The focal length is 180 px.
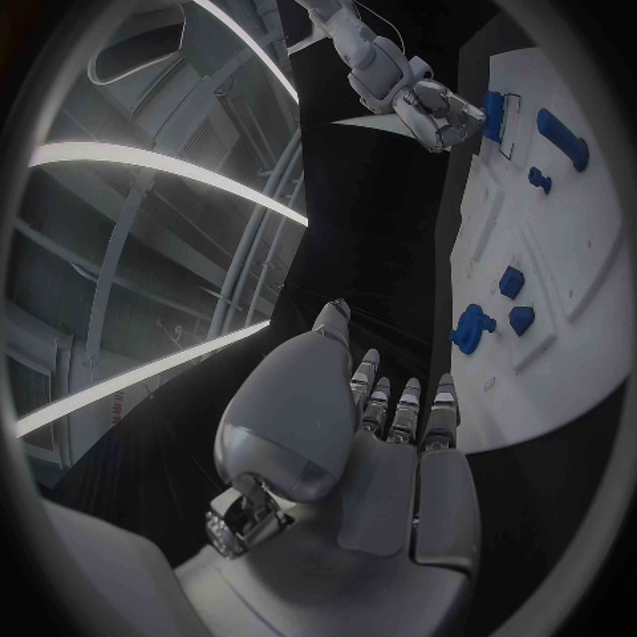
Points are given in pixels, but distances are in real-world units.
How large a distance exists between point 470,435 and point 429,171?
1.362 metres

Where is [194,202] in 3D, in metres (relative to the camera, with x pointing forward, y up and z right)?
(1.848, 1.257, -1.688)

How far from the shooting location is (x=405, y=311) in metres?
1.209

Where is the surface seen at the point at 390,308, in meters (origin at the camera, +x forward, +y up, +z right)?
(1.256, 0.066, 0.516)

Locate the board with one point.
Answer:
(563, 266)

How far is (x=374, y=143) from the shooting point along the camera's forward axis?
101.7 cm

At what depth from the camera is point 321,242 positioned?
1.700m

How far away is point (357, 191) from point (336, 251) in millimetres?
475

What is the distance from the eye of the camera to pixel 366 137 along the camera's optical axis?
1.009 m

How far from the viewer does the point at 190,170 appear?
1.089 meters

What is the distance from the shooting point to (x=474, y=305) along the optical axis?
0.608ft

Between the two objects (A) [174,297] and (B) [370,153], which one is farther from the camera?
(A) [174,297]

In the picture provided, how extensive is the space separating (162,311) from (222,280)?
91.0 cm

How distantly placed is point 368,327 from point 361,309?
12.6cm

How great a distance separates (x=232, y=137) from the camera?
6.549ft

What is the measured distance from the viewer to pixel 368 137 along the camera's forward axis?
3.293 ft

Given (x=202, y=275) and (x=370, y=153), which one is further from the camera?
(x=202, y=275)

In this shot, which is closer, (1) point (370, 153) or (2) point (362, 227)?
(1) point (370, 153)
